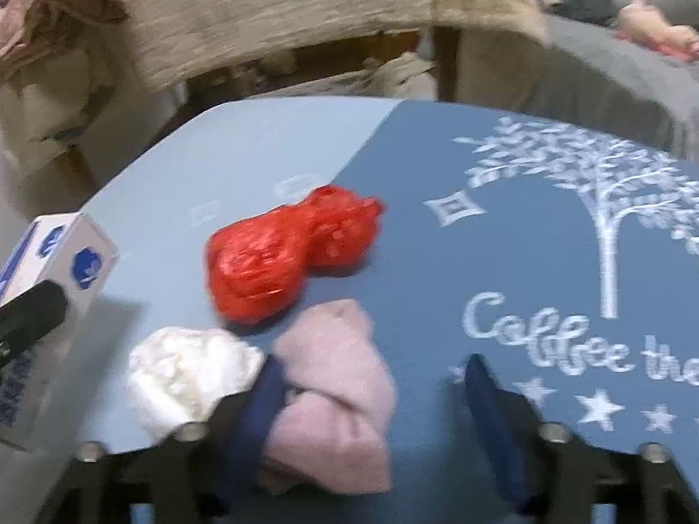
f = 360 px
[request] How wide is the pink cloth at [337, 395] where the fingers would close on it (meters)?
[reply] It measures about 0.034 meters.
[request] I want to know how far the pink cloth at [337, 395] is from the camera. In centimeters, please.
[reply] It's roughly 10.4 centimeters from the lens.
